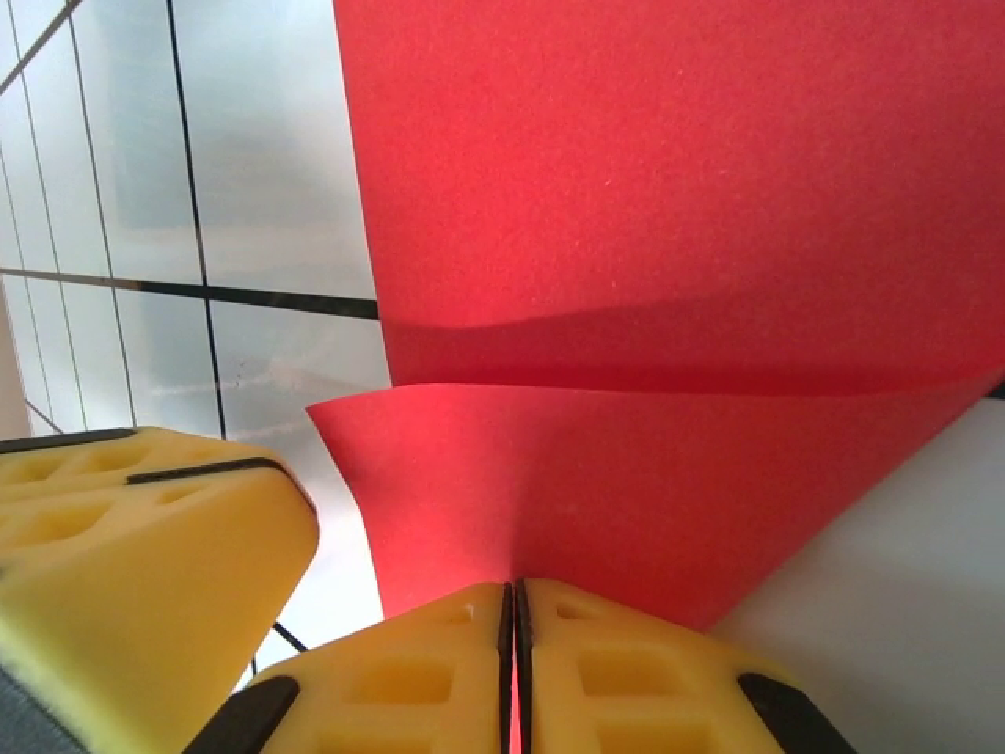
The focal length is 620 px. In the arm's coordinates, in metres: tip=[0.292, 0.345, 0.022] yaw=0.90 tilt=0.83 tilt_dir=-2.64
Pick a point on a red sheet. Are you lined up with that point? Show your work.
Red sheet: pixel (716, 212)
Where the gripper would land if lowered vertically: (553, 592)
Gap right in the picture ≈ 0.027 m
Gap up in the picture ≈ 0.056 m
Picture right, in the arm's axes = (cos(yaw), sin(yaw)) = (cos(0.90), sin(0.90)) = (0.622, 0.783)
Picture up, in the arm's axes = (-sin(yaw), cos(yaw)) = (-0.783, 0.622)
Move = gap right · picture right + gap up · picture up = 0.027 · (0.622, 0.783) + 0.056 · (-0.783, 0.622) = (-0.027, 0.056) m
New position = tip + move = (0.292, 0.345) + (-0.027, 0.056) = (0.265, 0.401) m
Length of the move = √((-0.027)² + 0.056²) = 0.062 m
Lined up (within 0.02 m)? 0.062 ≥ 0.02, so no
